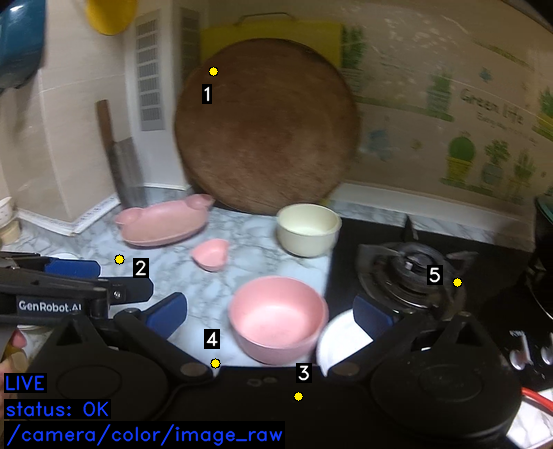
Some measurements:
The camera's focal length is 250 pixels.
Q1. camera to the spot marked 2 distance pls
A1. approx. 0.444 metres

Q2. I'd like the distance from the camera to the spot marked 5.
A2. approx. 0.360 metres

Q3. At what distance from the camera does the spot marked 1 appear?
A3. approx. 0.404 metres

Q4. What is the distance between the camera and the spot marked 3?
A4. approx. 0.048 metres

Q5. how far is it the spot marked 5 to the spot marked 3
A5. approx. 0.451 metres

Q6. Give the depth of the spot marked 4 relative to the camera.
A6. approx. 0.281 metres

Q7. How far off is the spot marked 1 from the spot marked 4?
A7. approx. 0.480 metres

